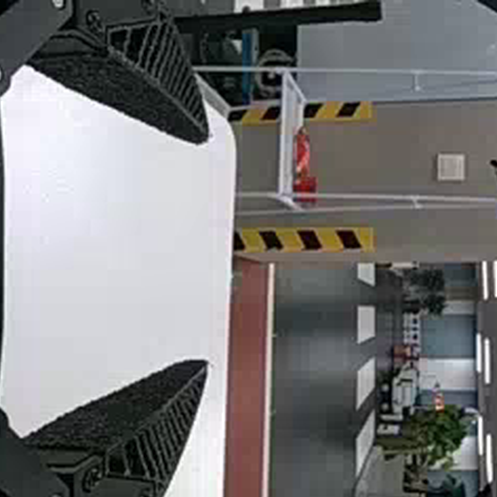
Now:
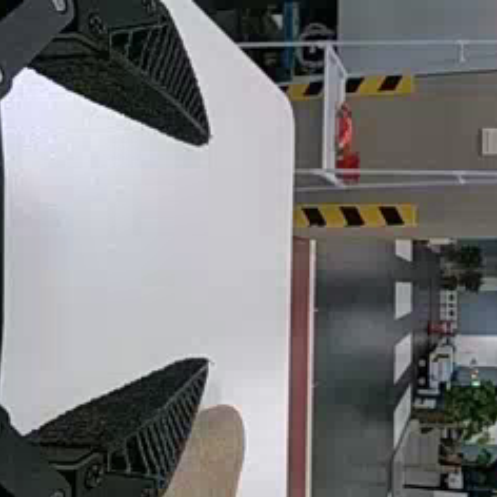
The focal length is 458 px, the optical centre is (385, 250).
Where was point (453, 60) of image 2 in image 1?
[409, 88]
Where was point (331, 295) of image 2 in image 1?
[290, 320]
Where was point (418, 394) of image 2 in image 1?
[381, 420]
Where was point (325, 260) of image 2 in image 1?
[283, 284]
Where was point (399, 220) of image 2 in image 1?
[356, 243]
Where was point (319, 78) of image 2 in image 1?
[277, 103]
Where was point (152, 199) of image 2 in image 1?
[72, 219]
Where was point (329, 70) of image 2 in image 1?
[287, 96]
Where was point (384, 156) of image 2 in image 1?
[342, 181]
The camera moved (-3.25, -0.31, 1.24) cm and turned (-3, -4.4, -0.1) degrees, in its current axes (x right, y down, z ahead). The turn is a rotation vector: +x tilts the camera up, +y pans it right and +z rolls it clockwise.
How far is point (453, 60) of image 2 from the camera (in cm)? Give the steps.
In image 1: (409, 88)
Lens distortion: small
With the camera's turn undone = (409, 88) rotated by (3, 4.4, 0.1) degrees = (446, 59)
Shift in x = 446 − 453 = -7 px, too small to triangulate
Depth by eye ≈ 212.6 cm
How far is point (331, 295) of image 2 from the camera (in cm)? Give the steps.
In image 1: (290, 320)
Lens distortion: small
With the camera's turn undone = (290, 320) rotated by (3, 4.4, 0.1) degrees = (327, 295)
Shift in x = 327 − 331 = -4 px, too small to triangulate
Depth by eye ≈ 362.3 cm
